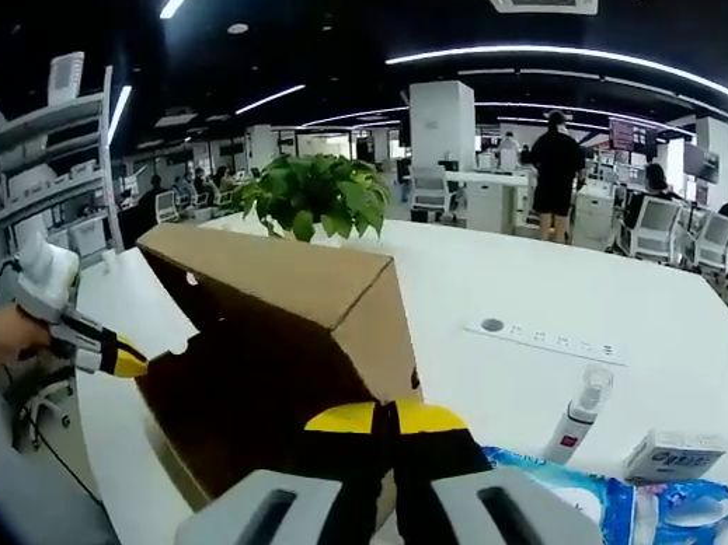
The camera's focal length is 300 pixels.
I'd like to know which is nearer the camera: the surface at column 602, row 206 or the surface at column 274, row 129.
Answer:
the surface at column 602, row 206
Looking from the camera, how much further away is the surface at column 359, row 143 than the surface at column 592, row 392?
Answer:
16.7 feet
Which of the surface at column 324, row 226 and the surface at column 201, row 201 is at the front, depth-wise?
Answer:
the surface at column 324, row 226
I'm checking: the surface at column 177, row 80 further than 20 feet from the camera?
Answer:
no
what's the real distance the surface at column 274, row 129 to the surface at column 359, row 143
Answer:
6.9 feet
